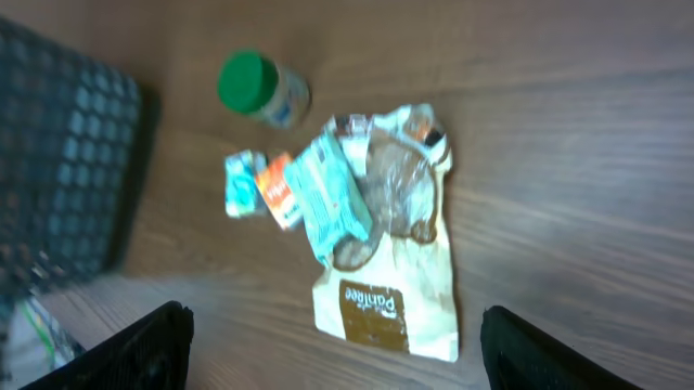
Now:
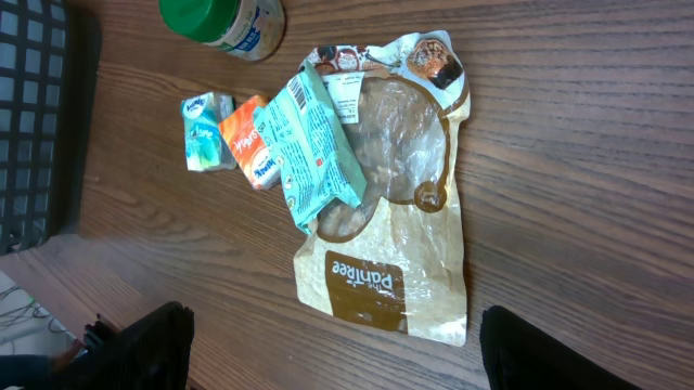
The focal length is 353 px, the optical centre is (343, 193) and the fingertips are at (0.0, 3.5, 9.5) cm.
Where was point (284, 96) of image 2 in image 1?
[309, 155]
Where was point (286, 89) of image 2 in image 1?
[310, 149]
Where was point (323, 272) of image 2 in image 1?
[337, 299]
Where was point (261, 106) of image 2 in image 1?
[290, 162]
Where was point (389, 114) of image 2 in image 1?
[389, 167]
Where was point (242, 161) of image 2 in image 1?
[273, 207]
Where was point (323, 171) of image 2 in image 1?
[338, 212]
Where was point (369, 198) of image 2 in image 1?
[374, 234]
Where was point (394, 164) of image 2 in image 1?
[394, 206]
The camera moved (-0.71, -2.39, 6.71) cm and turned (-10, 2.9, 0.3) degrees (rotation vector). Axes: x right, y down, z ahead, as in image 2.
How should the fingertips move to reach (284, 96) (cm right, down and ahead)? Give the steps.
In image 1: (309, 155)
Lens distortion: small
Corrected for the turn = (309, 155) rotated by (10, -2.9, -0.3) degrees = (289, 91)
Parallax in x = 289 - 284 = 5 px, too small to triangulate
Depth ≈ 28.1 cm
Right of the camera = (x - centre x) · depth / focal length = (284 - 343) · 28.1 / 353 = -4.7 cm
Down from the camera = (y - centre y) · depth / focal length = (96 - 193) · 28.1 / 353 = -7.7 cm
Offset = (right, down, depth) - fingertips = (-4.7, -7.7, 28.1) - (0.0, 3.5, 9.5) = (-4.7, -11.2, 18.6) cm
Between the fingers? no
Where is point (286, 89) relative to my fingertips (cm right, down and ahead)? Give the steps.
In image 1: (310, 149)
Lens distortion: small
Corrected for the turn = (310, 149) rotated by (10, -2.9, -0.3) degrees = (290, 84)
Parallax in y = 84 - 89 = -5 px, too small to triangulate
Depth ≈ 28.1 cm
Right of the camera = (x - centre x) · depth / focal length = (286 - 343) · 28.1 / 353 = -4.5 cm
Down from the camera = (y - centre y) · depth / focal length = (89 - 193) · 28.1 / 353 = -8.3 cm
Offset = (right, down, depth) - fingertips = (-4.5, -8.3, 28.1) - (0.0, 3.5, 9.5) = (-4.5, -11.8, 18.6) cm
Between the fingers? no
